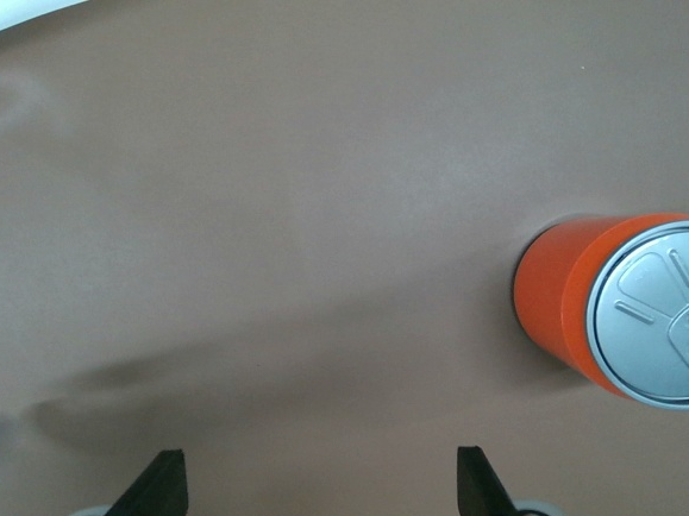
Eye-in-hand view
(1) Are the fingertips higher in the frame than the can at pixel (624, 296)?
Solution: no
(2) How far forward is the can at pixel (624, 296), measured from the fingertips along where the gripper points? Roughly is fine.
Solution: ~23 centimeters
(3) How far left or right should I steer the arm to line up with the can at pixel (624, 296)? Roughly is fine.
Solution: 25 centimeters to the right
